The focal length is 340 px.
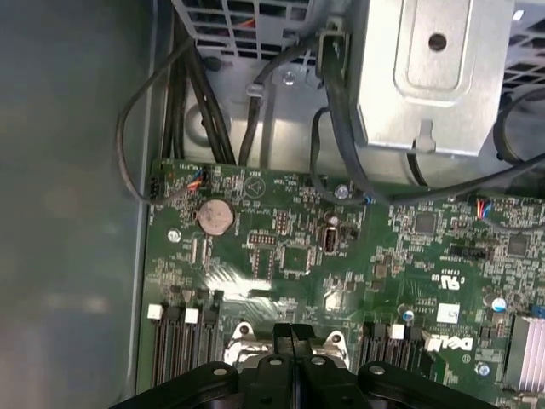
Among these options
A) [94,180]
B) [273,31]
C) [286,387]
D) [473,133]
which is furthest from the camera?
[273,31]

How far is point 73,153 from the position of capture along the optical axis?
120 millimetres

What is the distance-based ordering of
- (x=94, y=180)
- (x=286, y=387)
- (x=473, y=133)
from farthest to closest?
(x=94, y=180) > (x=473, y=133) > (x=286, y=387)

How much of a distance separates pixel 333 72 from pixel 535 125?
16.8 centimetres

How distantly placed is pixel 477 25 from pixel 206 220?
151 mm

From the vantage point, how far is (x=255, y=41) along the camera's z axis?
0.172 metres

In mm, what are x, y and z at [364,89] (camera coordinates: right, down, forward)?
(32, -40, 113)

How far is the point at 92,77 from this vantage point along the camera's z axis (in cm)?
12.8

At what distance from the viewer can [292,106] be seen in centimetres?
21.0

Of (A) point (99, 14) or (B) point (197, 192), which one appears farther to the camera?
(B) point (197, 192)

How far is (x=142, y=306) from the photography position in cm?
20.3

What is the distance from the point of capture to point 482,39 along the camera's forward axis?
0.113 metres

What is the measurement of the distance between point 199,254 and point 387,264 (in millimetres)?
113

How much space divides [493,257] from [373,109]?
0.150 m

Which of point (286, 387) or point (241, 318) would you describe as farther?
point (241, 318)

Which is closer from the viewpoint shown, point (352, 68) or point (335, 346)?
point (352, 68)

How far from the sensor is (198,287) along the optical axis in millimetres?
204

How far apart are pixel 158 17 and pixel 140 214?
0.110 meters

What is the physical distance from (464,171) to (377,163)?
0.056m

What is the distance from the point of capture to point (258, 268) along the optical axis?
0.203 metres

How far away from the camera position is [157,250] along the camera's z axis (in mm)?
202

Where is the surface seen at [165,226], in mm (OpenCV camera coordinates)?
(-63, 10, 200)

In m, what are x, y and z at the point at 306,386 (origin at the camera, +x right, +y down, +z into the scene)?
(0.011, 0.055, 0.103)
